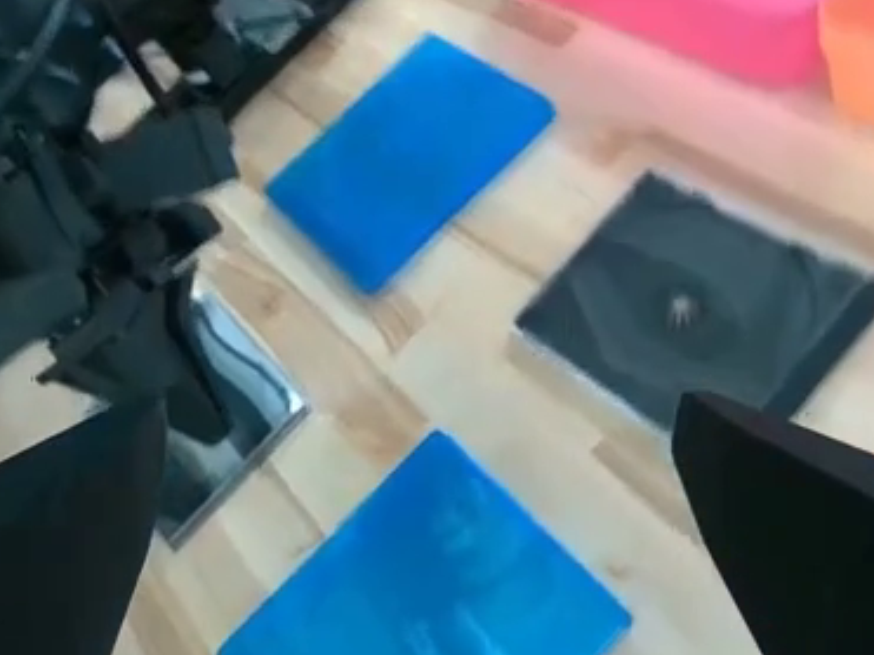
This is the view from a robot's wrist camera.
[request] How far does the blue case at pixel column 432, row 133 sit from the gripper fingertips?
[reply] 17.3 inches, roughly.
